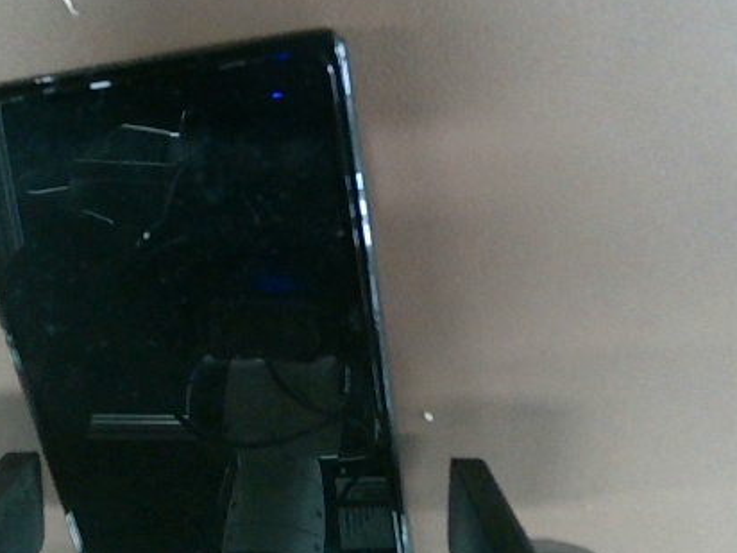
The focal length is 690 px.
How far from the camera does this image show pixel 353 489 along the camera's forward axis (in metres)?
0.146

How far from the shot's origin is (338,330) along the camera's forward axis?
0.430 feet

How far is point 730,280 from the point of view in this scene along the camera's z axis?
15.2cm

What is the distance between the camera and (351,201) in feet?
0.398

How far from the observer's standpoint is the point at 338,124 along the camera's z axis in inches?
4.54

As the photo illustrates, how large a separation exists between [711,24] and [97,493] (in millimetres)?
149

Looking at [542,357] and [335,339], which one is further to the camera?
[542,357]

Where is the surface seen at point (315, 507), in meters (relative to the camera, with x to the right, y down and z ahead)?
(-0.011, 0.048, 0.147)

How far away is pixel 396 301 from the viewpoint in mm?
145

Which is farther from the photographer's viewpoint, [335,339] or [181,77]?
[335,339]

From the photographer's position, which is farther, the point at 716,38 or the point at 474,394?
the point at 474,394

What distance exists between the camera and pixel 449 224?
139mm

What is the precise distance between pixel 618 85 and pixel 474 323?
0.179 ft

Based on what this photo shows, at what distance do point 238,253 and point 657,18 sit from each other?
8.6 centimetres

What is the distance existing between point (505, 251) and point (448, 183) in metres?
0.019

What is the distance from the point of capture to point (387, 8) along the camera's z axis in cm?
12.0

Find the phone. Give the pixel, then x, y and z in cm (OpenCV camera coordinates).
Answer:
(195, 362), at (-3.3, 1.6, 13.0)

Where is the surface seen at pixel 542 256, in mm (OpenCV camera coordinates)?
(35, -4, 145)
